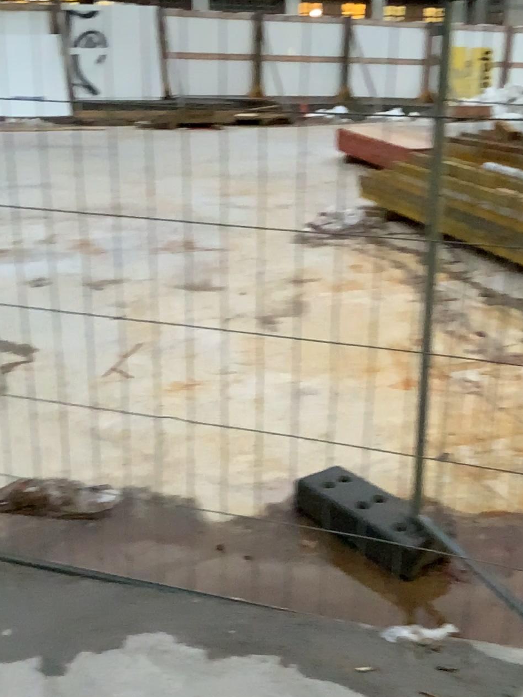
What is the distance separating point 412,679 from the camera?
7.40 feet

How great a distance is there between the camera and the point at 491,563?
3.19 metres

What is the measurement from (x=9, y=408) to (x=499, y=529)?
88.7 inches

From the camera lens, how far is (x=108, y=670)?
2.32 metres

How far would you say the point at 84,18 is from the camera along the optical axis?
2.35 m

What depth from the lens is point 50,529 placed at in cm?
329

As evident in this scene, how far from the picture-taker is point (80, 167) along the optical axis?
253 centimetres

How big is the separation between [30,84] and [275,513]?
75.3 inches

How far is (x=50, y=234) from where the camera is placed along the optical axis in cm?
261

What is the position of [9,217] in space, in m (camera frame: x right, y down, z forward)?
(-0.73, -0.38, 2.60)

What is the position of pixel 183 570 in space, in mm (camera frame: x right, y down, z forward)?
(-269, 774, 3059)

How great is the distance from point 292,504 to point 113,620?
1143mm

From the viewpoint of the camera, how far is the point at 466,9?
2.63 m

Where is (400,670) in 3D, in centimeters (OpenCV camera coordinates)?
(36, 85, 229)

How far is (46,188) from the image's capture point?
2.55 m
